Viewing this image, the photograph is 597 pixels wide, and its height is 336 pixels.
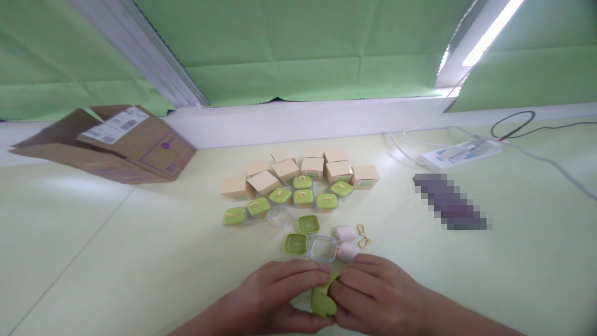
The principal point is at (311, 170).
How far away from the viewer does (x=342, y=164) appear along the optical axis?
0.358 meters

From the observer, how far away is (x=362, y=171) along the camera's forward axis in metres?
0.337

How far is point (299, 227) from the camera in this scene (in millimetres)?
315

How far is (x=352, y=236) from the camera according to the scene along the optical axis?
27.5 cm

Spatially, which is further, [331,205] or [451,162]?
[451,162]

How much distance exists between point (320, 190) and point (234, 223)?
0.681ft

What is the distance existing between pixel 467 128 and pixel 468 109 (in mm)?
80

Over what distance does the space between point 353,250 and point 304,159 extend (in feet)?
0.851

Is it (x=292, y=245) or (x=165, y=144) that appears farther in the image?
(x=165, y=144)

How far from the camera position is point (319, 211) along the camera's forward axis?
13.20 inches

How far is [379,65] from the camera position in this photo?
1.465ft

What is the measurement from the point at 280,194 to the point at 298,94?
37.5 cm

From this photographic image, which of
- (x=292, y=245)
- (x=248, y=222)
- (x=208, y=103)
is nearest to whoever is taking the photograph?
(x=292, y=245)

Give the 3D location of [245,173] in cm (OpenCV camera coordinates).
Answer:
(-15.4, 1.0, 35.7)

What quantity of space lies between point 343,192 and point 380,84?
1.472 feet

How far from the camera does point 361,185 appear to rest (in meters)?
0.343

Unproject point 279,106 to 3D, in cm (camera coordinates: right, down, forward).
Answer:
(-9.2, -24.1, 43.6)

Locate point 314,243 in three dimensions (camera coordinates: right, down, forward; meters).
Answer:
(0.006, 0.186, 0.291)

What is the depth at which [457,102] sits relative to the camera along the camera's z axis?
1.487 ft

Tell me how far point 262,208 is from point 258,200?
2.1cm

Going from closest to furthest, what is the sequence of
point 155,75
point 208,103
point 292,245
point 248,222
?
point 292,245, point 248,222, point 155,75, point 208,103

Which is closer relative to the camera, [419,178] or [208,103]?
[419,178]

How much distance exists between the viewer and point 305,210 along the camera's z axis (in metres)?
0.338
